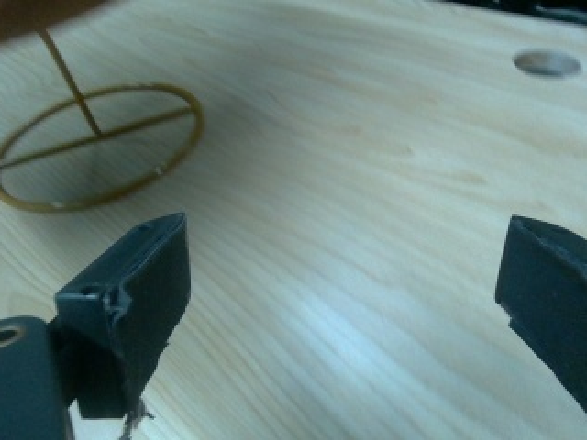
Distance from camera to the surface at column 213, row 186: does it exceed 40 cm? Reply YES or NO. -> NO.
Say the depth of the surface at column 26, row 283. -> 21.6 cm.
Okay, how far behind the surface at column 547, row 382 does the surface at column 307, row 211 sit? -> 8.0 cm.
The surface at column 446, row 263 is less than 8.3 cm from camera, true? Reply YES or NO. -> NO.
How far is the surface at column 138, row 160 from me, looking through this camera? -> 28.6 cm.
i need the depth for the surface at column 336, row 369 -> 16.6 cm.
